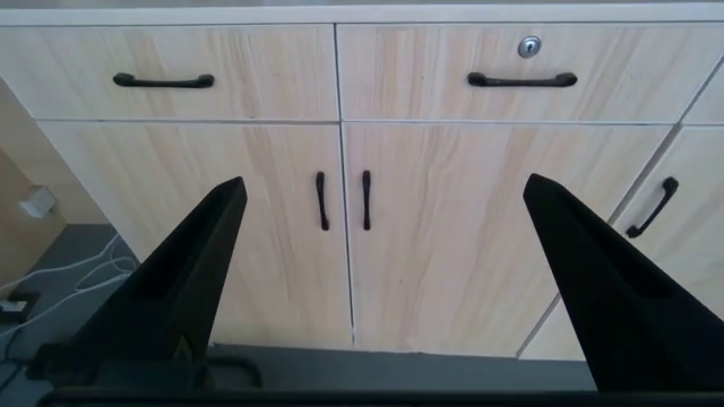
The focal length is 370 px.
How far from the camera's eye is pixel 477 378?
1.039 metres

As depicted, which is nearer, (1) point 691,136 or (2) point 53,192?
(1) point 691,136

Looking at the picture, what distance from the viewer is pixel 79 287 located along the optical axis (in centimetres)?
133.2

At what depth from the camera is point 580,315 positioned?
0.095m

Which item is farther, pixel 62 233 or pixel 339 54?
pixel 62 233

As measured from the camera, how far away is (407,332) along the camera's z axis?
3.258ft

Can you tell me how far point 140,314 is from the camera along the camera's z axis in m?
0.071

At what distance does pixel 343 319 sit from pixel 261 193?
0.476 meters

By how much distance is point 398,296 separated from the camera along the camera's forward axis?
0.866 m

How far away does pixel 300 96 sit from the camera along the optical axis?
0.522 metres

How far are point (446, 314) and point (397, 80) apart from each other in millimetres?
624

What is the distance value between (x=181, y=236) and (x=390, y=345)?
105.7 centimetres

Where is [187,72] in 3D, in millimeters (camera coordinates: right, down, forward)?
(-241, -179, 508)

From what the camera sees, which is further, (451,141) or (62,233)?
(62,233)

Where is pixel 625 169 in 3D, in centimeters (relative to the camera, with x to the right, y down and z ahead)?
(39.9, -5.0, 55.5)

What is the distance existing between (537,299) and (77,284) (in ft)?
5.012

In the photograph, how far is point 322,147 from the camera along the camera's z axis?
1.906ft

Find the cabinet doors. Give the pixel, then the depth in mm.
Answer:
[338,226], 707 mm
